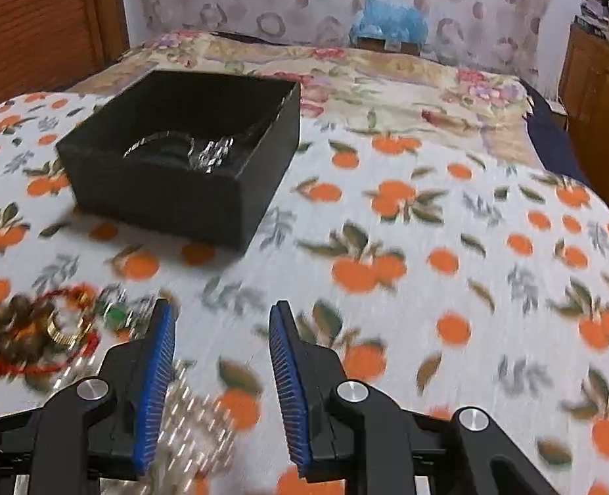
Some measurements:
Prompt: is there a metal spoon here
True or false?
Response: false

